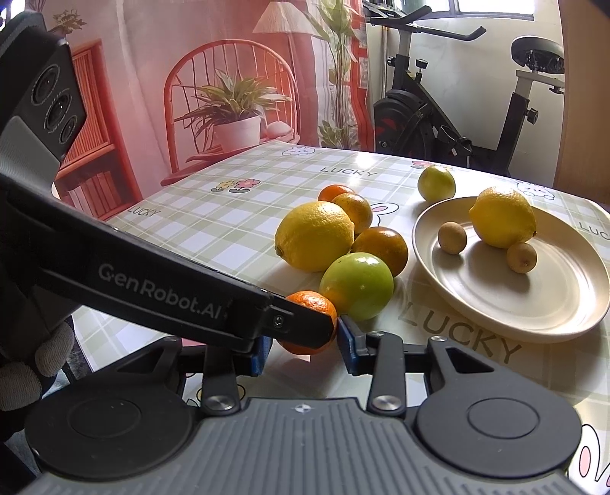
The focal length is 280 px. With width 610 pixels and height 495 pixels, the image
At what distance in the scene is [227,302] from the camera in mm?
75

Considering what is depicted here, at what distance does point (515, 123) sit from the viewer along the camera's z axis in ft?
2.19

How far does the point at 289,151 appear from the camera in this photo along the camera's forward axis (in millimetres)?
577

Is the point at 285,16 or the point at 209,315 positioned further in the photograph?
the point at 285,16

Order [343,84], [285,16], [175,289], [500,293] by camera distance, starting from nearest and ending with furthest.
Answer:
1. [175,289]
2. [500,293]
3. [285,16]
4. [343,84]

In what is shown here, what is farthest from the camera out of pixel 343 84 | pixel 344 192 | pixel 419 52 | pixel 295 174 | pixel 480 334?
pixel 419 52

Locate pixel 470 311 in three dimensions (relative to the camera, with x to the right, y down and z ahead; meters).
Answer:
(0.102, 0.036, 0.149)

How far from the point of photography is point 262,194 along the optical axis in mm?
394

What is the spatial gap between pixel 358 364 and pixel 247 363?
38 mm

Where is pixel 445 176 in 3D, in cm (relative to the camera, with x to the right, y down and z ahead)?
(16.2, -8.6, 28.7)

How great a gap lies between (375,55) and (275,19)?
842 mm

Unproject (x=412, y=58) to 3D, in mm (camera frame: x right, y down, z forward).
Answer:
(483, -851, 976)

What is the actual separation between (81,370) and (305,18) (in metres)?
1.03

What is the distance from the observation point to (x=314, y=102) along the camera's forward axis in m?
0.87

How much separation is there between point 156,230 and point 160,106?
0.44 meters

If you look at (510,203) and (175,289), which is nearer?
(175,289)

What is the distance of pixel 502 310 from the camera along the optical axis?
0.541 ft

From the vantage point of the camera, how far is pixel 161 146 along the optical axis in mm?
632

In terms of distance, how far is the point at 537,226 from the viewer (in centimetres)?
22.4

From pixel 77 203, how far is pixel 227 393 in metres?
0.74

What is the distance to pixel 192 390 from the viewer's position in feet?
0.51

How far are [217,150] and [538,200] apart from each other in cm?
74.1

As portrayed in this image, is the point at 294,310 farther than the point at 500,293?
No
